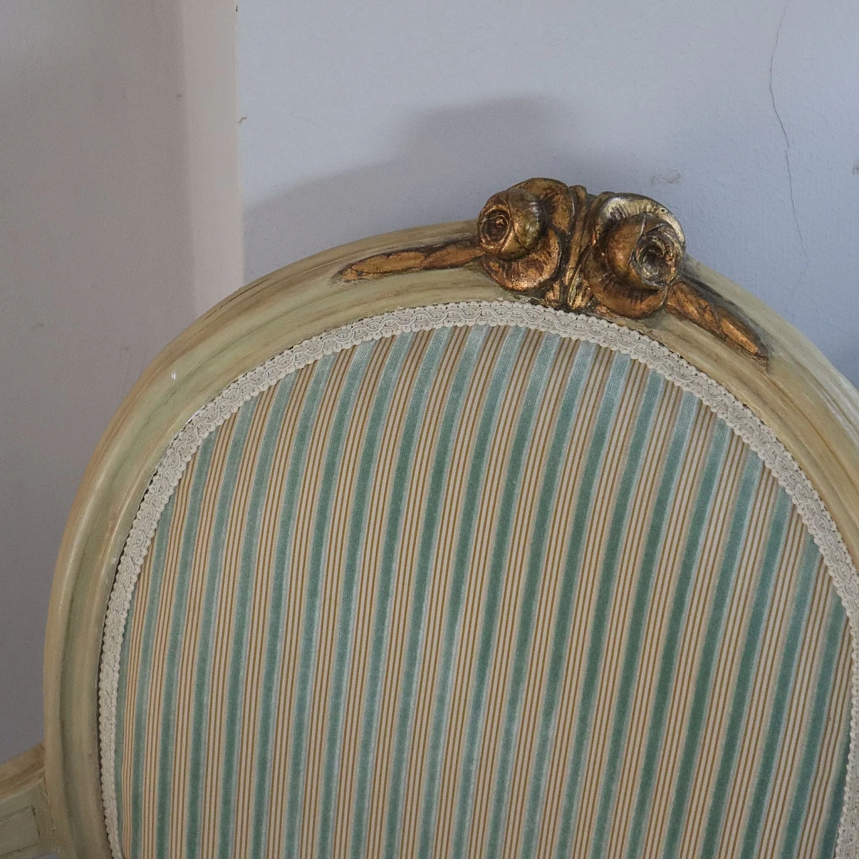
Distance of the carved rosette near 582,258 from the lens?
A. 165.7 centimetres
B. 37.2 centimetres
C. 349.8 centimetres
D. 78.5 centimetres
D.
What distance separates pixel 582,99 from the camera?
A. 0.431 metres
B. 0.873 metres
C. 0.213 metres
B.
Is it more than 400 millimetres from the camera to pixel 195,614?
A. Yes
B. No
A.
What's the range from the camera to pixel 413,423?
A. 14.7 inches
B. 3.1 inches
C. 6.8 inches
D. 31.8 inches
D.
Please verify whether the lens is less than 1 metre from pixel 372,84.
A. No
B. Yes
B.
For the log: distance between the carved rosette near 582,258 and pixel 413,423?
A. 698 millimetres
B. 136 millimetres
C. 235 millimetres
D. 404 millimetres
B.
